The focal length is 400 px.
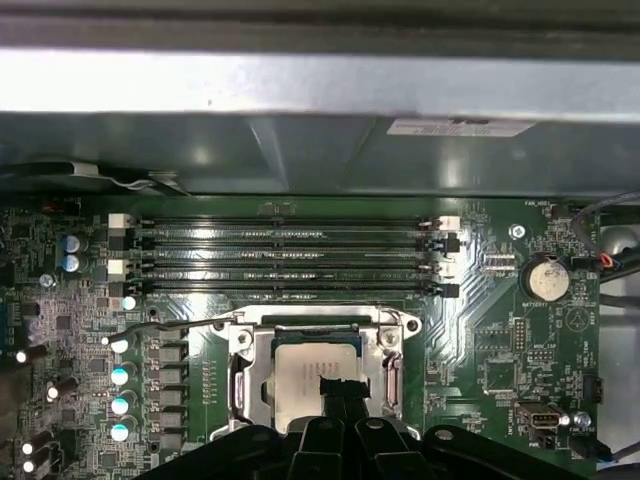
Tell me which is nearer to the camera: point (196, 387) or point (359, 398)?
point (359, 398)

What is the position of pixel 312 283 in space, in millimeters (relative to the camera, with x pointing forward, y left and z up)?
(194, 3, -18)

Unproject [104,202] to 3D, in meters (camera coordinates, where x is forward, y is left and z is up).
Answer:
(0.192, 0.105, 0.021)

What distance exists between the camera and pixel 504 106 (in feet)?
0.149

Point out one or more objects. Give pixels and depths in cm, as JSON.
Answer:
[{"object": "socket", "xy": [251, 345], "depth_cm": 19.0}, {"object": "cpu", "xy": [301, 373], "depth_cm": 18.8}]

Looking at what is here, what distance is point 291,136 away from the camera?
0.095 metres

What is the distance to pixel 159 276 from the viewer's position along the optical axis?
0.625ft

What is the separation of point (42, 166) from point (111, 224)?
4.2 centimetres

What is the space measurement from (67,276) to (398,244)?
163mm

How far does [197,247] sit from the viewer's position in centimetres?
19.2

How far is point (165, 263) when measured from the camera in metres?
0.191

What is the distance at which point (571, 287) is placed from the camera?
20.0 cm

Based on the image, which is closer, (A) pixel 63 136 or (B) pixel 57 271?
(A) pixel 63 136

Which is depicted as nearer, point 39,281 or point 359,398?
point 359,398

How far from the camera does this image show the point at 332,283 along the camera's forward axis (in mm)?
194

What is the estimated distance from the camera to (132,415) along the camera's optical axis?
19.4cm

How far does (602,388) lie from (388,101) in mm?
221

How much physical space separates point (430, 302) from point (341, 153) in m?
0.114
